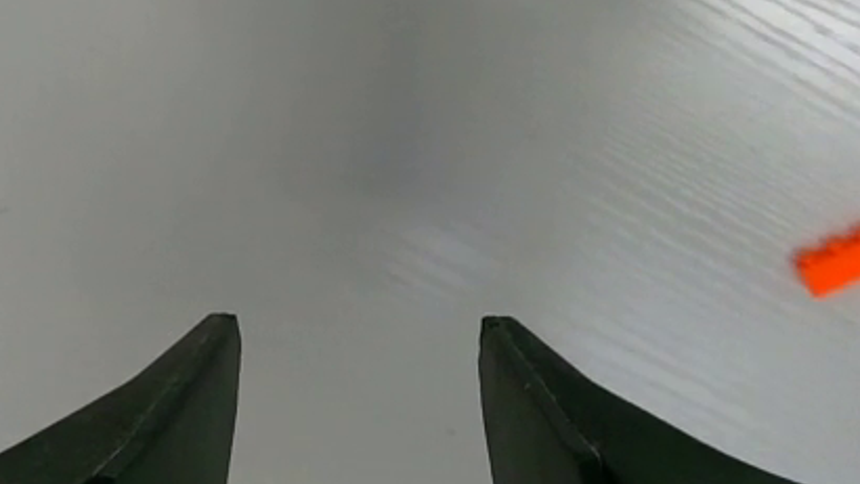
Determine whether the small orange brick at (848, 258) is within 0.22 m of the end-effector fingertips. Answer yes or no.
yes
